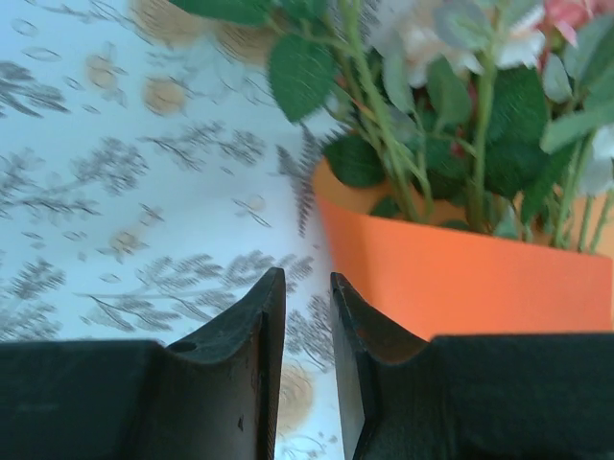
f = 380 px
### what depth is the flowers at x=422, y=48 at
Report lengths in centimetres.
That's 18.1 cm.

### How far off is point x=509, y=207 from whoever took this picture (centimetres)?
Roughly 20.8 cm from the viewpoint.

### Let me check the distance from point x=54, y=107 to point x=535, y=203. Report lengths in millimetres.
236 mm or so.

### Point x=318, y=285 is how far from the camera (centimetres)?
It's 20.7 cm away.

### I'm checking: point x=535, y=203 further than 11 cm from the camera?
Yes.

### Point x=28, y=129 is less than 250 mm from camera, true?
Yes.

